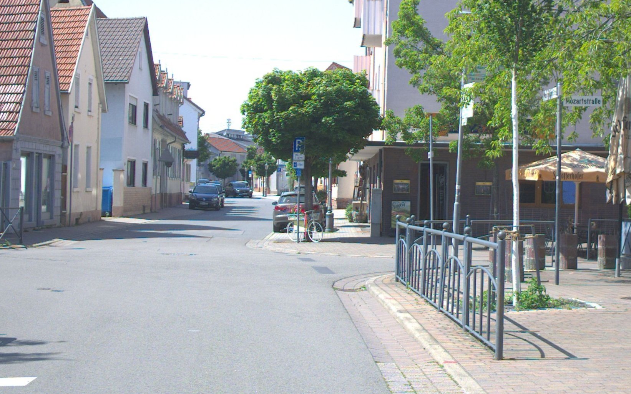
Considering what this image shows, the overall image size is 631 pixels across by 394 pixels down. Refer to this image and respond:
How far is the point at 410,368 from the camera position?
10.7m

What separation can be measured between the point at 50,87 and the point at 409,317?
2715cm

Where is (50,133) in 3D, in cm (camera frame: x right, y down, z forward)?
(-814, -194, 4044)

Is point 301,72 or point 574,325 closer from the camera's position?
point 574,325

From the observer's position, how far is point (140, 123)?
58.2 meters

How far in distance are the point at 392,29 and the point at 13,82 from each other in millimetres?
11751

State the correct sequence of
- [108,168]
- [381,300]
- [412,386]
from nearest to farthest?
[412,386] → [381,300] → [108,168]

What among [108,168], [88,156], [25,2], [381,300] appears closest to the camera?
[381,300]

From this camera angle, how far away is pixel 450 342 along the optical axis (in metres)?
12.0

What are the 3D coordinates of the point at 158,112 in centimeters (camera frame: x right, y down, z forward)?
(-771, -413, 6496)

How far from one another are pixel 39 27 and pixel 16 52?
1057 mm

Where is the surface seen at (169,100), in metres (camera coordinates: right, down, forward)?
(-8.09, -5.29, 73.01)

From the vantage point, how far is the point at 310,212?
38482 mm

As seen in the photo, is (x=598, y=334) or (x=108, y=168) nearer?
(x=598, y=334)

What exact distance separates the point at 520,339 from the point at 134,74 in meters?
46.4

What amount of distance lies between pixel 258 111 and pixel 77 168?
900 cm

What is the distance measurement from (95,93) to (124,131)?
9802mm

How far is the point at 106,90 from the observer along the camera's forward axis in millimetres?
49608

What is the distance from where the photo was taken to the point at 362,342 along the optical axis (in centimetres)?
1237

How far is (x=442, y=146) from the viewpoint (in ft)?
131

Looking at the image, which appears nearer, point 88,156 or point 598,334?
point 598,334

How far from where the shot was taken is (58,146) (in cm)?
4192

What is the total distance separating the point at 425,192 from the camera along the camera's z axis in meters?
40.4
